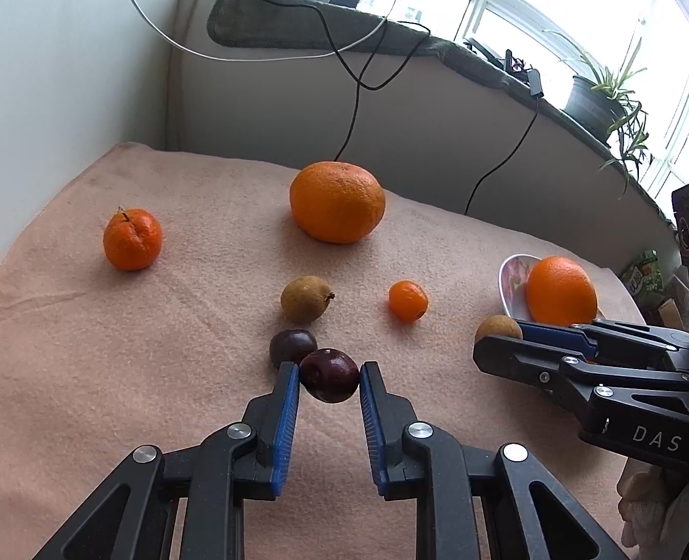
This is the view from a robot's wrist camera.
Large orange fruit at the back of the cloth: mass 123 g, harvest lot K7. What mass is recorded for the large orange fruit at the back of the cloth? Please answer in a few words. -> 123 g
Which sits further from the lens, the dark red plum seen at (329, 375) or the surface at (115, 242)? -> the surface at (115, 242)
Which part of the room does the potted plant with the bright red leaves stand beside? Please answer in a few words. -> The window; its leaves are green.
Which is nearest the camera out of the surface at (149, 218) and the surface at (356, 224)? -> the surface at (149, 218)
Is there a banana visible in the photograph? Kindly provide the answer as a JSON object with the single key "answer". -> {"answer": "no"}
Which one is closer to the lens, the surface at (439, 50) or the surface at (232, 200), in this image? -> the surface at (232, 200)
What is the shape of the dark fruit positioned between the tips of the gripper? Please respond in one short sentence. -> The fruit is round.
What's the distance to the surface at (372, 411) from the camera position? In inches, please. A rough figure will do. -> 3 in
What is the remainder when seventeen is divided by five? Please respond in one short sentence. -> The remainder is two.
